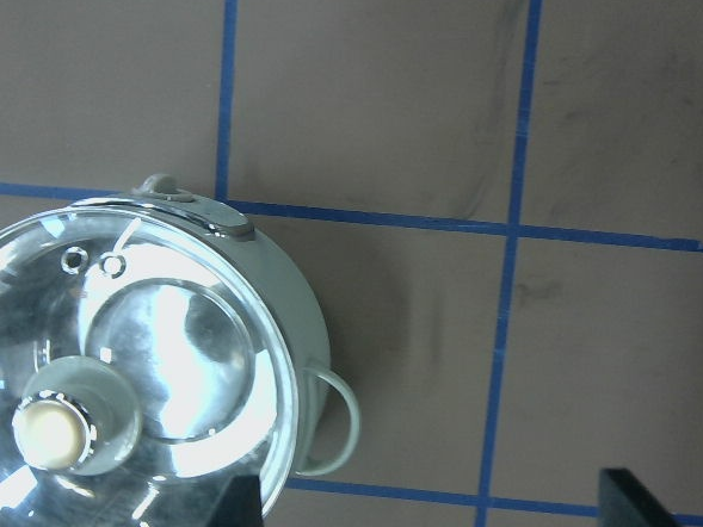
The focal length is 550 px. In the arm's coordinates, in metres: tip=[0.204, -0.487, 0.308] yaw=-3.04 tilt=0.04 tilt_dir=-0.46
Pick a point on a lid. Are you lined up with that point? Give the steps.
Lid: pixel (121, 296)
Going straight down, the gripper lands at: (414, 322)
Offset right in the image ≈ -0.205 m
Offset up in the image ≈ 0.034 m
Image right, in the arm's axes = (cos(yaw), sin(yaw)) = (cos(-3.04), sin(-3.04)) = (-0.995, -0.101)
Image up, in the arm's axes = (-sin(yaw), cos(yaw)) = (0.101, -0.995)
Move = offset right * image right + offset up * image up = -0.205 * (-0.995, -0.101) + 0.034 * (0.101, -0.995) = (0.207, -0.013) m
Goal = tip + move = (0.204, -0.487) + (0.207, -0.013) = (0.411, -0.500) m
Distance to move = sqrt(0.207^2 + (-0.013)^2) = 0.207 m
Lined up (within 0.02 m)? 0.207 >= 0.02, so no
